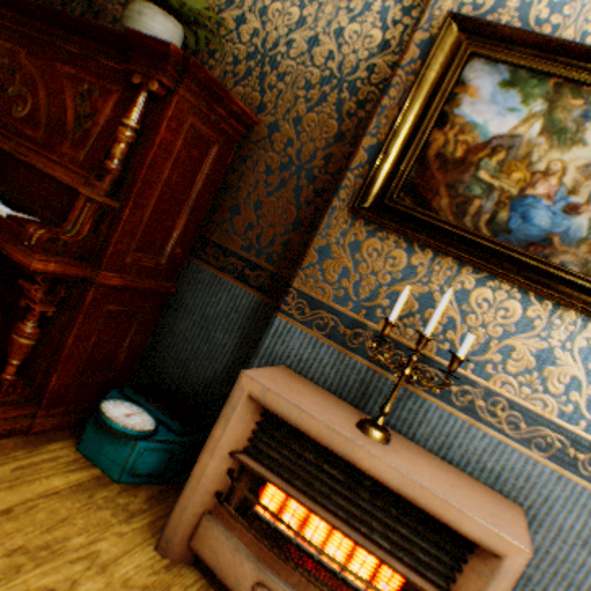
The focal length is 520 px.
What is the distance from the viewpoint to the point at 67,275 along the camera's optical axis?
8.01 feet

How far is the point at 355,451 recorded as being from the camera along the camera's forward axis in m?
1.98

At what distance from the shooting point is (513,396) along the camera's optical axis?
2.31m

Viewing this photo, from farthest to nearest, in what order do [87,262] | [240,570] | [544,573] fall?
[87,262], [544,573], [240,570]

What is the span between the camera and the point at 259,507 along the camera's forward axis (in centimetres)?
227

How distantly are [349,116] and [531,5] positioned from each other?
0.98 metres

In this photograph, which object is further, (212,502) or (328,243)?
(328,243)

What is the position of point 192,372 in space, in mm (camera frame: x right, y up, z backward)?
(-654, -483, -3207)

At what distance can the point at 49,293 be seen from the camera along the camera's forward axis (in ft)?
7.88

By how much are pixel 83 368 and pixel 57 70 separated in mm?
1607

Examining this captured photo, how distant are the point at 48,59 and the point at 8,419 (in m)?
1.91

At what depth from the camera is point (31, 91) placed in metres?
2.72

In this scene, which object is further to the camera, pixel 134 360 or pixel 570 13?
pixel 134 360

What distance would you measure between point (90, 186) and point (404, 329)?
1639 mm

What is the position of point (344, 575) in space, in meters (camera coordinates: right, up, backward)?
(0.19, -1.15, -2.13)

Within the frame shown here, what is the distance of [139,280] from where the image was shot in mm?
2816

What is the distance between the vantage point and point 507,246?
233 centimetres

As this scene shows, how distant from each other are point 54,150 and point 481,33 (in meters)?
2.10

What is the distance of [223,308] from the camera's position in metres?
3.17

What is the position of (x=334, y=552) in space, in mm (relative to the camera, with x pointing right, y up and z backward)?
(152, -1064, -2147)

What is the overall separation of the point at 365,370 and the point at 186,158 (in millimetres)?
1442

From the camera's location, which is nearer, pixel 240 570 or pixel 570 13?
pixel 240 570

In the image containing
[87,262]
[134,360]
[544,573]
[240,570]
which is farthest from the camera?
[134,360]
